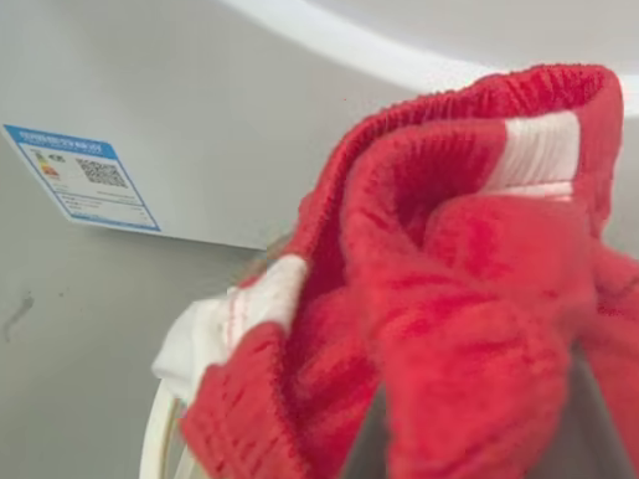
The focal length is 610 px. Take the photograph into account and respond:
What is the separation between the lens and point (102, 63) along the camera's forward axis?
0.374 meters

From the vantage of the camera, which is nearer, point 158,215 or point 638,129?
point 638,129

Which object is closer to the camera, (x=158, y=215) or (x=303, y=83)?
(x=303, y=83)

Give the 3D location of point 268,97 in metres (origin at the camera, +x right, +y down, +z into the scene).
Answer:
(-0.027, -0.080, 0.361)

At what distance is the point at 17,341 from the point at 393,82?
0.369m

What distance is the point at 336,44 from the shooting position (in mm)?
321

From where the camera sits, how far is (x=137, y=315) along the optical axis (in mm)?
538

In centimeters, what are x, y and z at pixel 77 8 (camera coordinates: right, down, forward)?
(-11.7, -11.6, 34.3)

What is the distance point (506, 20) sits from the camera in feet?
0.956

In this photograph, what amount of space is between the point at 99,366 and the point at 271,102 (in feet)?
0.872

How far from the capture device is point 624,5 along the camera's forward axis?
26.4cm

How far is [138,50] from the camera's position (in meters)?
0.357

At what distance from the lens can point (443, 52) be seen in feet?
1.043

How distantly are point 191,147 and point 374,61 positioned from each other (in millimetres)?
149

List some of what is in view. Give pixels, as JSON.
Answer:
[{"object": "cloth", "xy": [467, 305]}]

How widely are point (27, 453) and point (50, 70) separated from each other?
26.5cm

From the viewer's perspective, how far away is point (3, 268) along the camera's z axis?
57.1cm

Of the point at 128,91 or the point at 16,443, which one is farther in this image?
the point at 16,443
